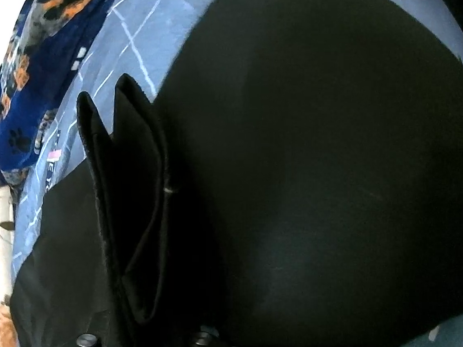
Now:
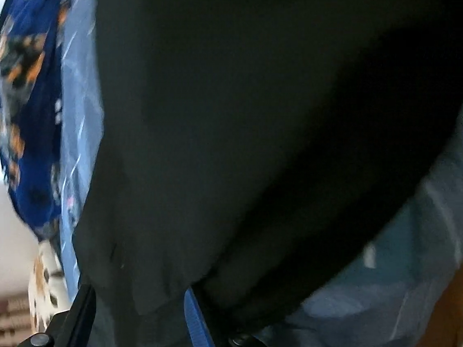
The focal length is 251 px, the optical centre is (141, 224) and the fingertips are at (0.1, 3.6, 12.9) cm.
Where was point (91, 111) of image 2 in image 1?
[125, 69]
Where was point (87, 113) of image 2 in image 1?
[117, 69]
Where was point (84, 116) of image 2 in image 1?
[112, 72]
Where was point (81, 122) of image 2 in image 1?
[105, 77]
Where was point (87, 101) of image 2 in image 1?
[124, 58]
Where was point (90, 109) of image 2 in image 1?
[124, 67]
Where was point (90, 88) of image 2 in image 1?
[137, 47]
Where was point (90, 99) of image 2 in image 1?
[129, 58]
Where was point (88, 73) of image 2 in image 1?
[141, 32]
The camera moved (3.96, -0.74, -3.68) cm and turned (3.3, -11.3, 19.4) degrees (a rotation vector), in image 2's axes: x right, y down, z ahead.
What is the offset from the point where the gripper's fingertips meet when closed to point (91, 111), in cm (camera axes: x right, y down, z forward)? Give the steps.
Same point in image 1: (125, 69)
Lens distortion: significant, but it mostly cancels in the depth
Without the rotation = (125, 69) rotated by (-3.3, 11.3, -19.4) degrees = (127, 95)
Shift in x = 127 - 91 = 36 px
Pixels from centre = 127 - 141 = -14 px
Depth = (focal length * move right - pixels from centre * move ahead) / shift = (251 * 3.96 - (-14) * (-3.68)) / 36 = (993.96 - 51.52) / 36 = 942.44 / 36 = 26.2 cm
Right of the camera ~ -5.8 cm
Down from the camera ~ -12.9 cm
From the fingertips = (right, down, depth) - fingertips = (-5.8, -12.9, 26.2) - (0.1, 3.6, 12.9) = (-5.9, -16.5, 13.3) cm
Between the fingers? no
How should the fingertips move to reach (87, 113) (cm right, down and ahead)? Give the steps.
Same point in image 1: (117, 69)
Lens distortion: too large to triangulate
Depth ~ 27.8 cm
Right of the camera ~ -6.6 cm
Down from the camera ~ -13.4 cm
From the fingertips = (right, down, depth) - fingertips = (-6.6, -13.4, 27.8) - (0.1, 3.6, 12.9) = (-6.7, -17.0, 14.9) cm
Between the fingers? no
